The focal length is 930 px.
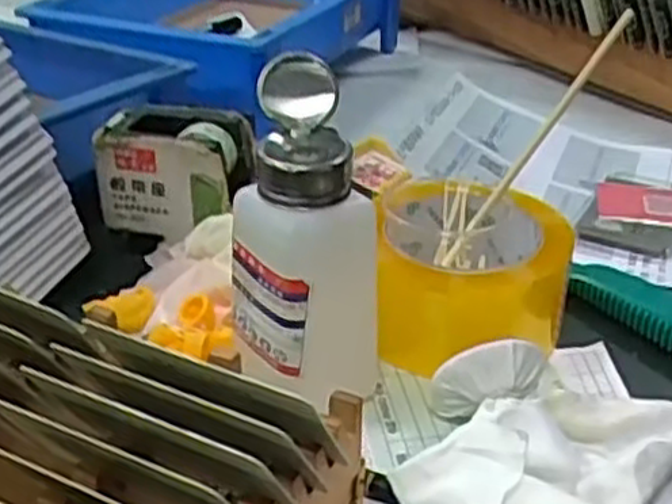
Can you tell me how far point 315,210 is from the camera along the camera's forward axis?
1.242 ft

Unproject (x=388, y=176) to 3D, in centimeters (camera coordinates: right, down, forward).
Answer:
(3.5, -5.1, 63.1)

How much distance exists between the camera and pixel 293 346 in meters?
0.394

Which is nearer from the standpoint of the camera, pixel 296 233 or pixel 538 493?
pixel 538 493

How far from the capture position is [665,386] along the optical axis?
0.438 m

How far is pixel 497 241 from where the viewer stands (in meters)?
0.486

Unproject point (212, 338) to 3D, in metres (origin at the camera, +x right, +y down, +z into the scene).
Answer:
(-0.060, 0.042, 0.456)

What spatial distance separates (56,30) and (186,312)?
30.0 cm

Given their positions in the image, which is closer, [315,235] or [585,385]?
[315,235]

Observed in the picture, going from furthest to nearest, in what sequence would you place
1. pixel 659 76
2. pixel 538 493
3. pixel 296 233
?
pixel 659 76
pixel 296 233
pixel 538 493

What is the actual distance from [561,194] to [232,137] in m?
0.231

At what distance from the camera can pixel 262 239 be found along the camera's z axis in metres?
0.392

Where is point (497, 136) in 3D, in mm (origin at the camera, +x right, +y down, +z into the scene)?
(114, -82, 654)

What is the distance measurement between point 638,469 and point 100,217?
12.91 inches

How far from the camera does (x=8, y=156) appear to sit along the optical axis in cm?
47.3

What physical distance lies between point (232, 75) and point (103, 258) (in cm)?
16.4

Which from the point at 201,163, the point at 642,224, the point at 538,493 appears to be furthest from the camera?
the point at 642,224

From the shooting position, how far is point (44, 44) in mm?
670

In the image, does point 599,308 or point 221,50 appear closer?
point 599,308

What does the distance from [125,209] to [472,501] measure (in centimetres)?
27.9

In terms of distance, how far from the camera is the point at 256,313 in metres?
0.402

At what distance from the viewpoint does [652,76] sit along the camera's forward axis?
0.706 m

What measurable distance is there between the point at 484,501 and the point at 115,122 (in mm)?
306
